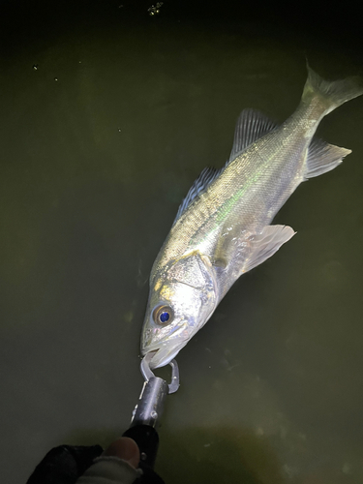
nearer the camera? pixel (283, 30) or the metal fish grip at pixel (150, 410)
metal fish grip at pixel (150, 410)

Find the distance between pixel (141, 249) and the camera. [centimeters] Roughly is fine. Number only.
49

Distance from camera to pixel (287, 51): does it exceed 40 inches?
No.

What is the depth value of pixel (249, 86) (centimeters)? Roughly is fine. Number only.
51

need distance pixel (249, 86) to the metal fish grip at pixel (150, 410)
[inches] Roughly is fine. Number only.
17

